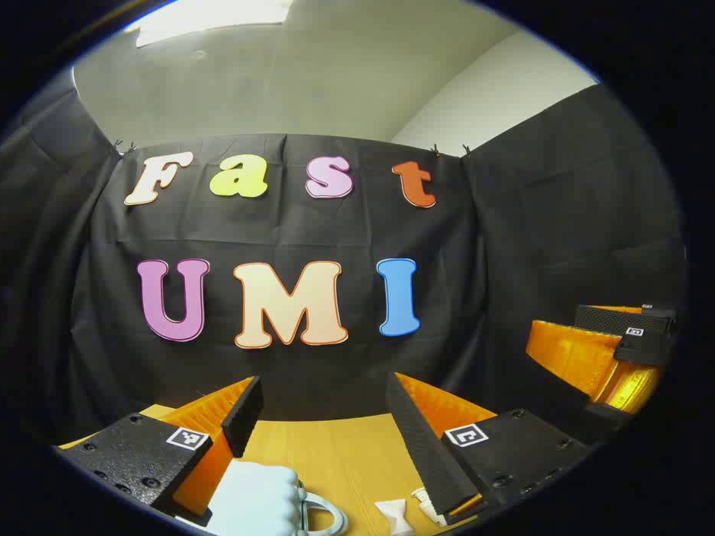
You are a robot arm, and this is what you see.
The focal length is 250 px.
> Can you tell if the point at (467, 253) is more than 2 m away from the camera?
Nope
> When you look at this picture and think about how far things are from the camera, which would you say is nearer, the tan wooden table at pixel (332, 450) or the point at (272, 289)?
The tan wooden table at pixel (332, 450)
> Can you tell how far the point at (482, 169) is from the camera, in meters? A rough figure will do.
0.97 m
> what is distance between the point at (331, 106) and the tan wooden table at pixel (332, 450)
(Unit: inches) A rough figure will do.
105 in
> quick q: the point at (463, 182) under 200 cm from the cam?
Yep
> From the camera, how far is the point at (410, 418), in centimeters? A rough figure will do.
10 cm
